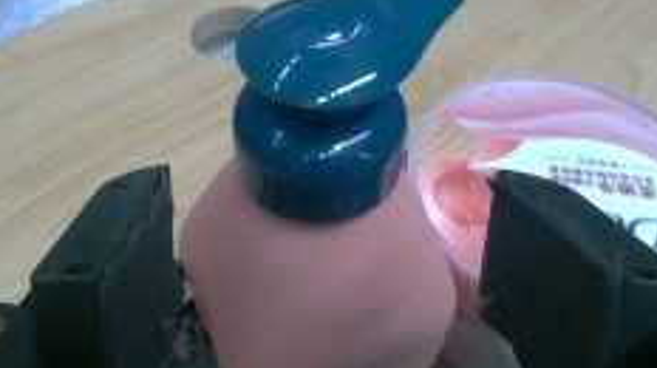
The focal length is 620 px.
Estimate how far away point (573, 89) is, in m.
0.214
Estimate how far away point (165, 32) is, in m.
0.356
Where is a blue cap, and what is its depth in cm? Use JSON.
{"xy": [329, 46], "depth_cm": 12.1}
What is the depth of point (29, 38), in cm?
35.7
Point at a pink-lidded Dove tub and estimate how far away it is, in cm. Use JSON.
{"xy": [547, 128], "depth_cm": 20.3}
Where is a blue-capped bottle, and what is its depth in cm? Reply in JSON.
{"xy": [310, 247], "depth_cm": 14.2}
